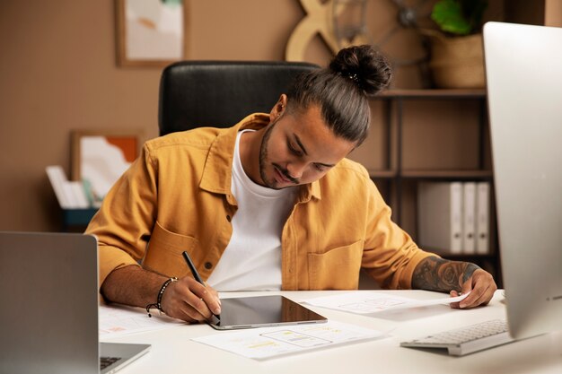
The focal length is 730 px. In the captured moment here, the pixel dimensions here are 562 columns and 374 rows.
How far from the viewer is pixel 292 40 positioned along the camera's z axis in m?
3.42

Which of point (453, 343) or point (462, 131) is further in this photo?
point (462, 131)

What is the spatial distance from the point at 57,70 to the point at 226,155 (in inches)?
80.7

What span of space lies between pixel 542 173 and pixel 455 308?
1.95 feet

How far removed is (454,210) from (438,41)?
785 millimetres

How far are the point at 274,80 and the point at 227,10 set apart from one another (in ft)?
5.72

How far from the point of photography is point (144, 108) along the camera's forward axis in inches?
136

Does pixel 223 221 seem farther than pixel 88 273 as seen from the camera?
Yes

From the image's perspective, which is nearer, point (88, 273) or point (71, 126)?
point (88, 273)

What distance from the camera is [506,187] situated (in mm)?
749

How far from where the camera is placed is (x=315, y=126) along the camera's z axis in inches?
58.6

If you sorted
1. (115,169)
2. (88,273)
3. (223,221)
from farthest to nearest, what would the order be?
(115,169) → (223,221) → (88,273)

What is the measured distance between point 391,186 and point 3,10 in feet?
6.59

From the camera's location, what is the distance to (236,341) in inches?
40.1

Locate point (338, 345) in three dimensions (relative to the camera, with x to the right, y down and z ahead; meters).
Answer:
(0.08, 0.22, 1.00)

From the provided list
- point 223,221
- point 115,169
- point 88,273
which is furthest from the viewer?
point 115,169

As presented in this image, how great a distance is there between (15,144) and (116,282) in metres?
2.29

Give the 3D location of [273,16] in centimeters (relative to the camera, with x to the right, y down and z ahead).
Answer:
(-4, -81, 349)

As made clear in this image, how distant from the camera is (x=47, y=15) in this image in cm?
341

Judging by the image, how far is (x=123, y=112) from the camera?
136 inches

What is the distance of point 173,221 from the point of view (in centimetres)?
163

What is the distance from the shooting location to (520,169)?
2.50 ft

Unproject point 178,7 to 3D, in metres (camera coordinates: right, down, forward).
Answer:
(-0.48, -0.84, 3.43)
